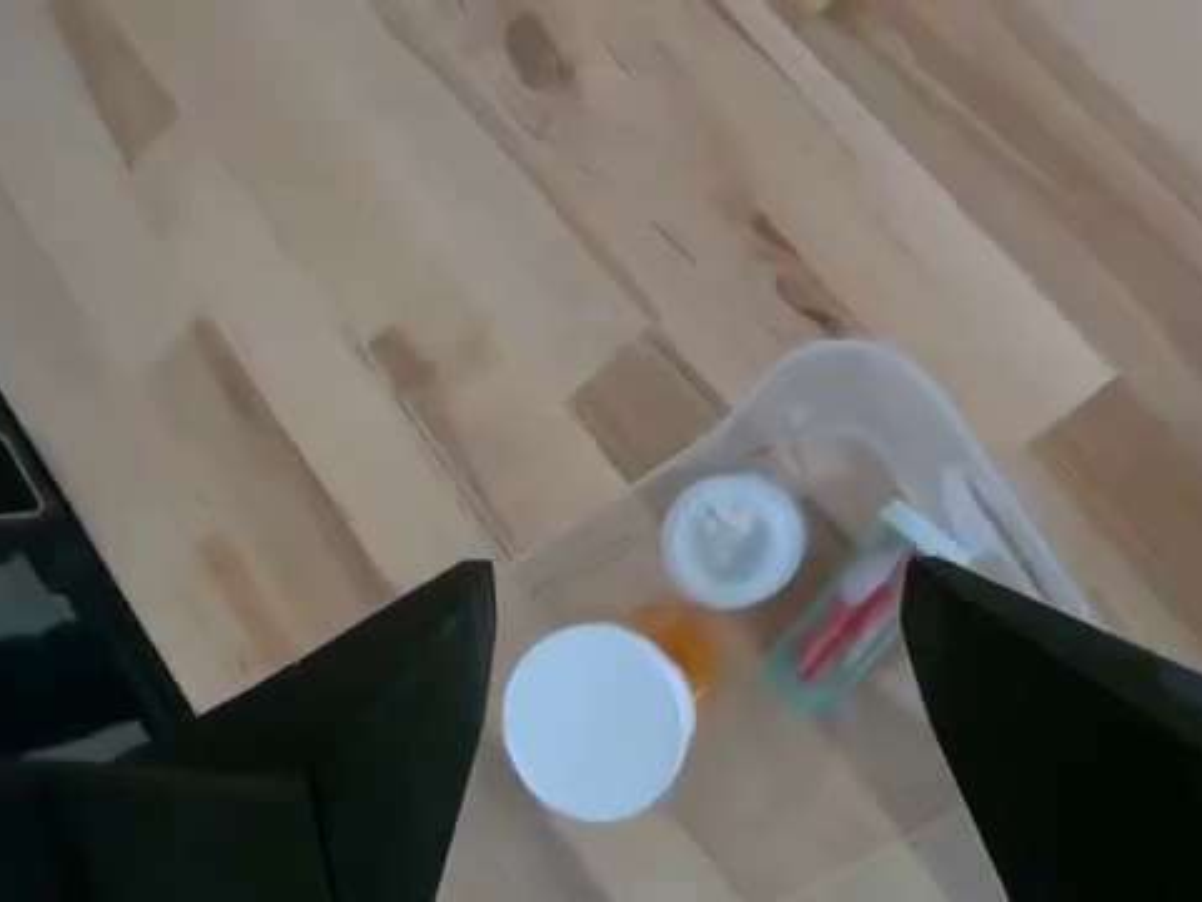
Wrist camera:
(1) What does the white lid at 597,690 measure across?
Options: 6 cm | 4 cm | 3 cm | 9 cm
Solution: 4 cm
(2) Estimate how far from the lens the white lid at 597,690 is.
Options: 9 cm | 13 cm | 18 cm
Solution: 18 cm
